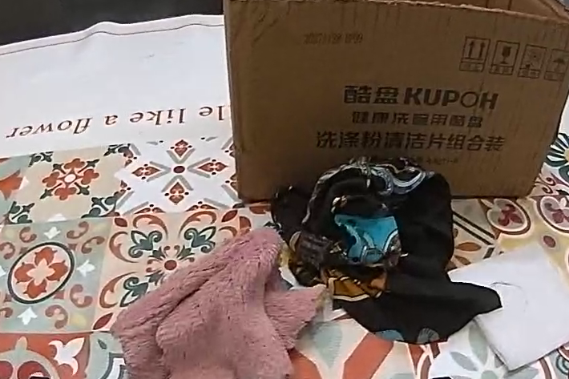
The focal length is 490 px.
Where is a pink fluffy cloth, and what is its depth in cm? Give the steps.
Pixel: (217, 338)
Edge pixels: (126, 376), (301, 288)
Span in pixels = √((301 − 126)² + (376 − 288)²) = 196 px
Real span ≈ 10.4 cm
Distance = focal length × real span / span in pixels = 490 × 10.4 / 196 = 26.0 cm
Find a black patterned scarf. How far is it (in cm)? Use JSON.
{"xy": [373, 242], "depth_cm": 26.4}
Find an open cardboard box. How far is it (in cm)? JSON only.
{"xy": [397, 106], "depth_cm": 28.3}
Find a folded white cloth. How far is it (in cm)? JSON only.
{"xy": [534, 306], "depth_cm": 26.9}
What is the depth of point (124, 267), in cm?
31.8
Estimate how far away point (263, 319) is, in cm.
24.8
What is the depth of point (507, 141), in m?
0.300
